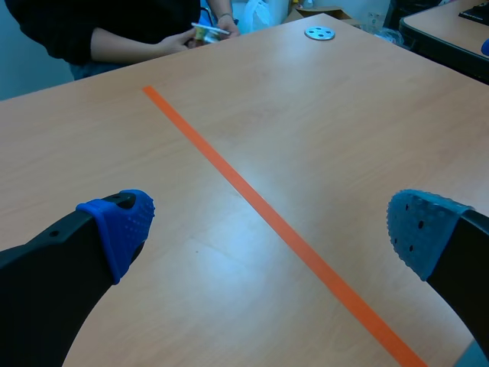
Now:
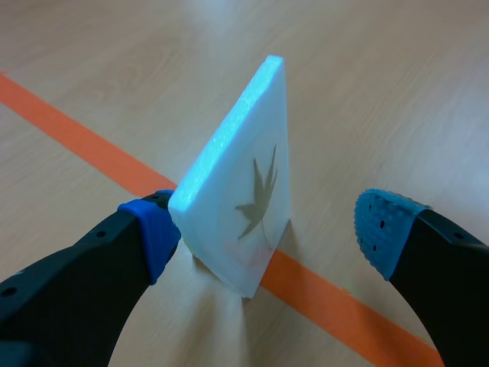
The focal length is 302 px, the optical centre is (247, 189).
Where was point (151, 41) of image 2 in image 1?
[247, 110]
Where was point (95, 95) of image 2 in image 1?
[215, 131]
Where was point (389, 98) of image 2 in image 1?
[351, 171]
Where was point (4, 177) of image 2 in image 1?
[173, 156]
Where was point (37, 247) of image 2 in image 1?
[186, 187]
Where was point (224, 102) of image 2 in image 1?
[274, 152]
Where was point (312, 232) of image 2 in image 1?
[294, 212]
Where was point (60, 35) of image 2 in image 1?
[202, 93]
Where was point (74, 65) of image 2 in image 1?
[207, 112]
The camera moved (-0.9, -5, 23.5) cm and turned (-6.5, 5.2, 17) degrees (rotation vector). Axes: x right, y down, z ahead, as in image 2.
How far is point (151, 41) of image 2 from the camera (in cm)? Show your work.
Match in image 1: (247, 110)
Lens distortion: small
With the camera's turn undone = (247, 110) rotated by (6.5, -5.2, -17) degrees = (190, 80)
Disparity in x = 190 - 151 = 39 px
Pixels from centre = 190 - 247 = -57 px
Depth = (focal length * move right - pixels from centre * move ahead) / disparity = (302 * (-0.9) - (-57) * 23.5) / 39 = (-271.8 - (-1339.5)) / 39 = 1067.7 / 39 = 27.4 cm
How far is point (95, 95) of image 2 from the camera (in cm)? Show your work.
Match in image 1: (215, 131)
Lens distortion: small
With the camera's turn undone = (215, 131) rotated by (6.5, -5.2, -17) degrees = (165, 110)
Disparity in x = 165 - 95 = 70 px
Pixels from centre = 165 - 247 = -82 px
Depth = (focal length * move right - pixels from centre * move ahead) / disparity = (302 * (-0.9) - (-82) * 23.5) / 70 = (-271.8 - (-1927)) / 70 = 1655.2 / 70 = 23.6 cm
